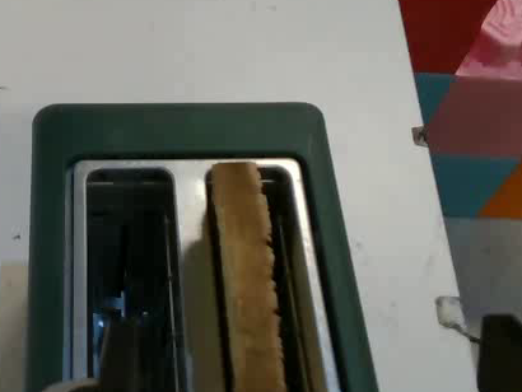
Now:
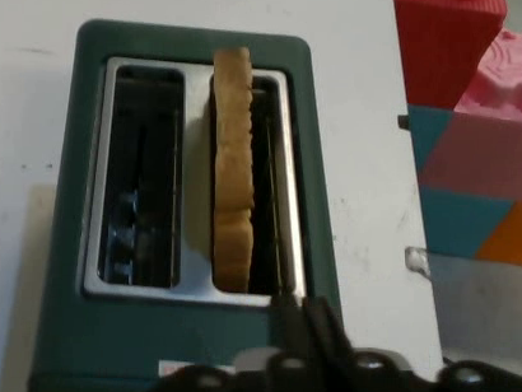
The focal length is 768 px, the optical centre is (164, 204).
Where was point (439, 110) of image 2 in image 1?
[441, 75]
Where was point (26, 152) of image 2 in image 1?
out of view
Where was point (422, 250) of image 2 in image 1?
[454, 299]
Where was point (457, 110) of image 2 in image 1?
[459, 73]
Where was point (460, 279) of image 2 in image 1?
[464, 240]
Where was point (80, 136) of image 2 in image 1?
[48, 283]
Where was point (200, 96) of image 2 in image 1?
[195, 207]
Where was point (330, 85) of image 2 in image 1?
[332, 97]
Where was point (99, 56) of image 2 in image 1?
[64, 158]
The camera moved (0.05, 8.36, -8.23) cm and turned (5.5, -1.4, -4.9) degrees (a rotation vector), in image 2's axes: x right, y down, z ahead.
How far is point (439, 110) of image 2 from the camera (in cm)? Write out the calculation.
Match in image 1: (441, 75)
Lens distortion: small
Without the rotation = (441, 75) rotated by (-5.5, 1.4, 4.9) degrees = (466, 174)
Disparity in y = 174 - 110 = 64 px
Pixels from centre = 174 - 204 = -30 px
Depth = (focal length × move down - pixels from centre × move ahead) / disparity = (768 × 8.36 - (-30) × (-8.23)) / 64 = (6420.48 - 246.9) / 64 = 6173.58 / 64 = 96.5 cm
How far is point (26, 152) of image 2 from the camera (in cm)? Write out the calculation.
Match in image 1: out of view, so can't triangulate
Depth by eye ≈ 55.1 cm
